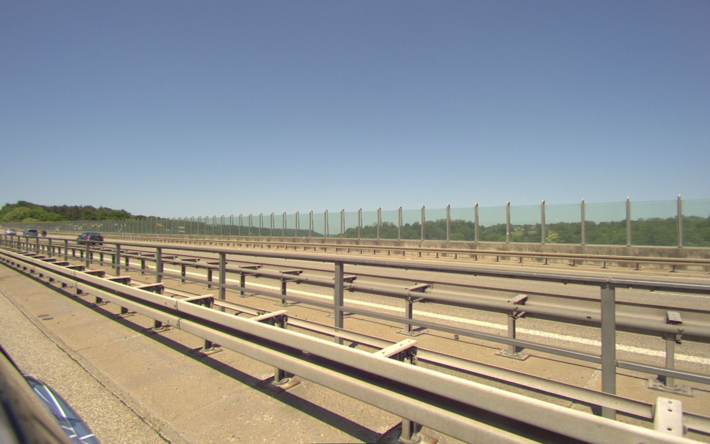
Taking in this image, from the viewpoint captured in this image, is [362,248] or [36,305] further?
[362,248]

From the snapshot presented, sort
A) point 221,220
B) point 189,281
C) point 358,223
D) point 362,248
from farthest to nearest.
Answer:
point 221,220 > point 358,223 > point 362,248 > point 189,281

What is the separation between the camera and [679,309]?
7907mm

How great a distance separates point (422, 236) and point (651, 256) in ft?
42.0

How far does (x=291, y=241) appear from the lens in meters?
36.1

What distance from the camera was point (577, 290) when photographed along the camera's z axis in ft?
36.0

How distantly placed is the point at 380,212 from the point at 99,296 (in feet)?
76.4

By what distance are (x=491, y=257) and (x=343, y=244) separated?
12625 millimetres

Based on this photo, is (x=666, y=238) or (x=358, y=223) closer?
(x=666, y=238)

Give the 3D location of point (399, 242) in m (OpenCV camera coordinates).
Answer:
(3.83, 1.59, 27.96)

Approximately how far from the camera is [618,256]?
62.3 feet

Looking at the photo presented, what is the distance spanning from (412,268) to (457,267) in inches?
111

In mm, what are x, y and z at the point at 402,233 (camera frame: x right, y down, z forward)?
(4023, 925, 28094)

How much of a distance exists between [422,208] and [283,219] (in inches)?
629

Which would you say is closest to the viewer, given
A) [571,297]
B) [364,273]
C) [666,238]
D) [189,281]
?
[571,297]

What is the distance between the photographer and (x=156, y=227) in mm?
58559

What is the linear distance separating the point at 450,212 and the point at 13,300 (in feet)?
74.1

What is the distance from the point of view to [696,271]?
1706cm

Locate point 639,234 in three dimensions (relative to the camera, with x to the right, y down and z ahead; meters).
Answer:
(14.61, 0.64, 18.55)

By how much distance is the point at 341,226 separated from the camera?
32061mm

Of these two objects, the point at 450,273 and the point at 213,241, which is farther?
the point at 213,241

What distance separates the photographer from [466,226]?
57.4 metres

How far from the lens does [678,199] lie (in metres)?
17.7
